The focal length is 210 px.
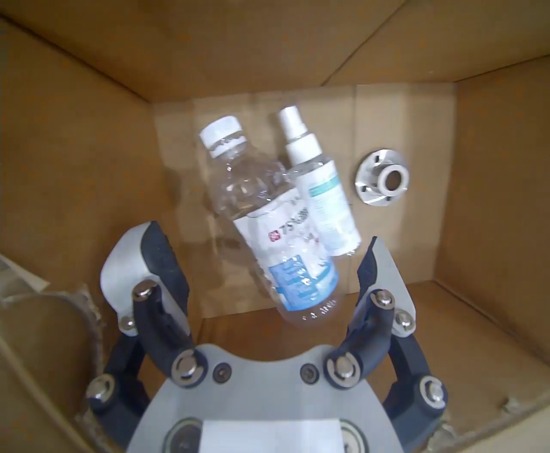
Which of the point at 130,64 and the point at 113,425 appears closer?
the point at 113,425

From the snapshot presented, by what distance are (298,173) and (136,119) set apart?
0.133 metres

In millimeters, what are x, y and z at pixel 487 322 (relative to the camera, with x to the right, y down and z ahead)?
(216, 93, 184)

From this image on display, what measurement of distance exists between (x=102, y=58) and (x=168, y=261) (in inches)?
4.35

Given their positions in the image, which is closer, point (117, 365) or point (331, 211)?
point (117, 365)

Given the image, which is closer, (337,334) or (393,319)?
(393,319)

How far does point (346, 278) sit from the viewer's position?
23.9 centimetres

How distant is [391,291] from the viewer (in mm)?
87

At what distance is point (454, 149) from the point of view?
0.206 metres

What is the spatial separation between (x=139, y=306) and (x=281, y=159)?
0.162 metres

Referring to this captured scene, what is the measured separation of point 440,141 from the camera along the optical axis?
20.3 centimetres

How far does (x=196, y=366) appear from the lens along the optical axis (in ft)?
0.187

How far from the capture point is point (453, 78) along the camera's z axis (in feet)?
0.571

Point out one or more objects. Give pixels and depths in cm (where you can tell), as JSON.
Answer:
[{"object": "spray bottle", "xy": [321, 188], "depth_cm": 17.3}, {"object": "water bottle", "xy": [267, 213]}, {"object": "metal flange", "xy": [383, 177], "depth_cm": 18.8}]

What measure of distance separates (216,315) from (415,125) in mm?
292

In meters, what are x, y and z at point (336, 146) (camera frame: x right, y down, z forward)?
(0.065, -0.078, 0.194)

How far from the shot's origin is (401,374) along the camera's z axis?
2.75 inches

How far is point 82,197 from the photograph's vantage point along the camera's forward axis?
0.328 feet
